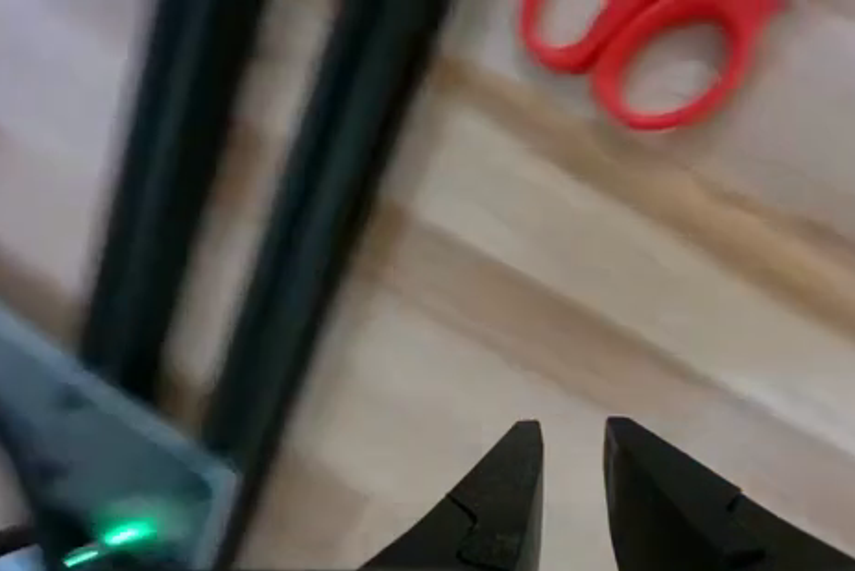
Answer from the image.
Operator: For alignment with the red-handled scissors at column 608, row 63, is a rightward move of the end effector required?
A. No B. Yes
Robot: B
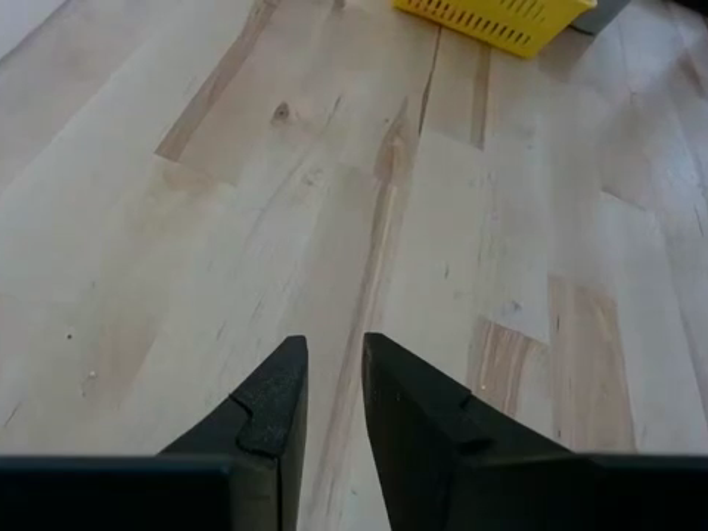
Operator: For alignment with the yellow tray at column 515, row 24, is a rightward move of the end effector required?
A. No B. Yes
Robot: B
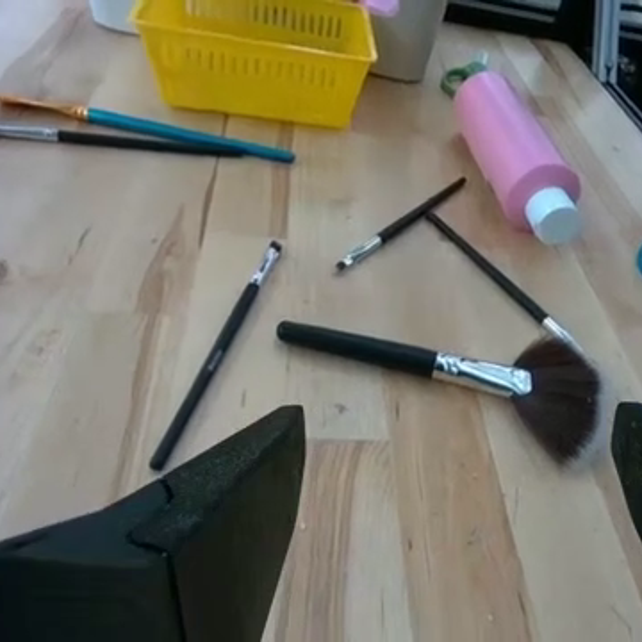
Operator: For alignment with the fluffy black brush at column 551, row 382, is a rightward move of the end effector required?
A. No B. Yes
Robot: B
